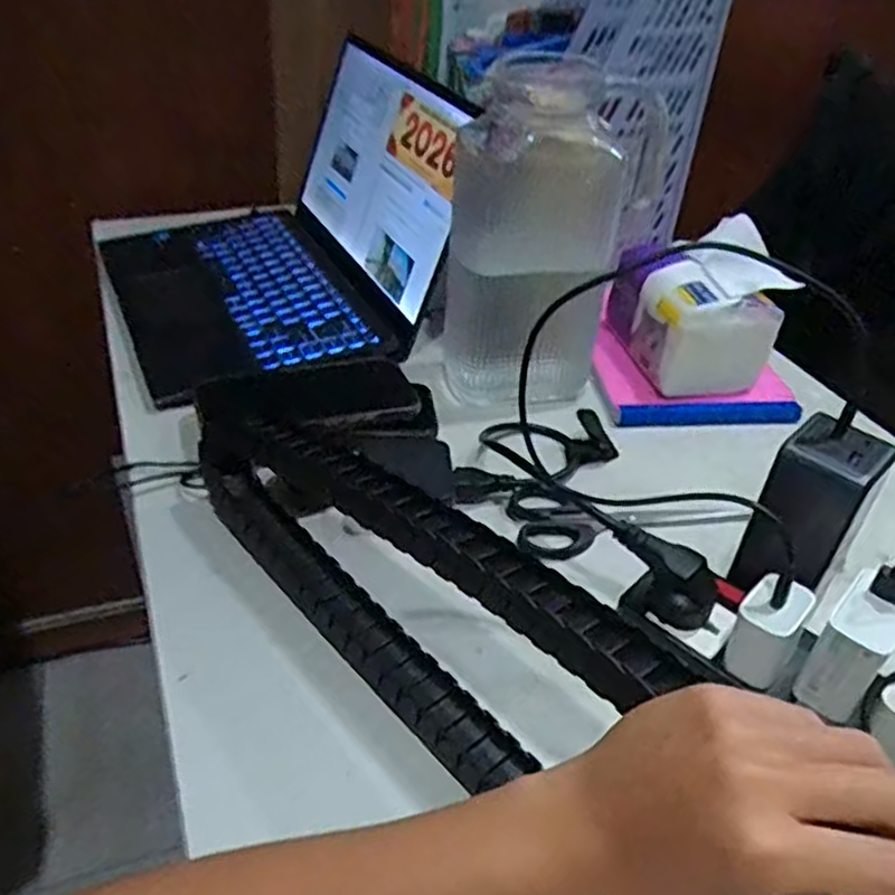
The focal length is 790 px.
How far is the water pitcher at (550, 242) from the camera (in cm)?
62.9
